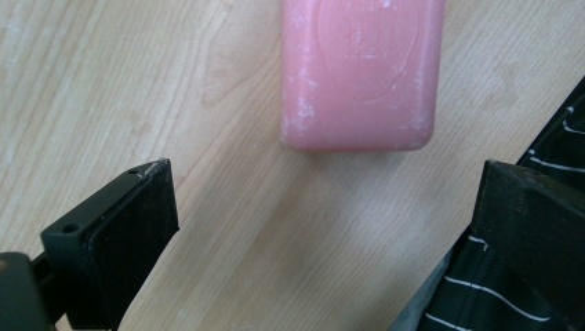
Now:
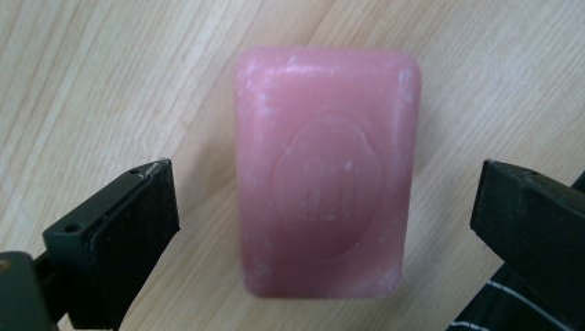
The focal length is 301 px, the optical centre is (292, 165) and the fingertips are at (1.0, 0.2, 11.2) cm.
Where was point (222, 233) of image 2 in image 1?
[258, 116]
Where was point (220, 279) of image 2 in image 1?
[254, 164]
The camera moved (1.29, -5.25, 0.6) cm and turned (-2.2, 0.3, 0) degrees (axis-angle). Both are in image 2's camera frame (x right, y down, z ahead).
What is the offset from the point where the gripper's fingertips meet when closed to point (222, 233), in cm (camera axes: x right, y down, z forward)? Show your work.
In image 1: (258, 116)
Lens distortion: small
With the camera's turn undone = (258, 116) rotated by (2.2, -0.3, 0) degrees = (256, 104)
Disparity in y = 104 - 233 = -129 px
Pixels from centre = 104 - 165 = -61 px
Depth = (focal length · move down - pixels from centre · move ahead) / disparity = (301 · (-5.25) - (-61) · 0.6) / (-129) = (-1580.25 - (-36.6)) / (-129) = -1543.65 / (-129) = 12.0 cm
Right of the camera = (x - centre x) · depth / focal length = (222 - 292) · 12.0 / 301 = -2.8 cm
Down from the camera = (y - centre y) · depth / focal length = (233 - 165) · 12.0 / 301 = 2.7 cm
From the fingertips = (right, down, depth) - fingertips = (-2.8, 2.7, 12.0) - (1.0, 0.2, 11.2) = (-3.8, 2.5, 0.8) cm
Is that point where the fingertips would close? no
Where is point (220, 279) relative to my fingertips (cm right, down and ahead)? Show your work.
In image 1: (254, 164)
Lens distortion: small
With the camera's turn undone = (254, 164) rotated by (2.2, -0.3, 0) degrees = (252, 152)
Disparity in y = 152 - 279 = -127 px
Pixels from centre = 152 - 165 = -13 px
Depth = (focal length · move down - pixels from centre · move ahead) / disparity = (301 · (-5.25) - (-13) · 0.6) / (-127) = (-1580.25 - (-7.8)) / (-127) = -1572.45 / (-127) = 12.4 cm
Right of the camera = (x - centre x) · depth / focal length = (220 - 292) · 12.4 / 301 = -3.0 cm
Down from the camera = (y - centre y) · depth / focal length = (279 - 165) · 12.4 / 301 = 4.7 cm
From the fingertips = (right, down, depth) - fingertips = (-3.0, 4.7, 12.4) - (1.0, 0.2, 11.2) = (-4.0, 4.5, 1.2) cm
Is that point where the fingertips would close? no
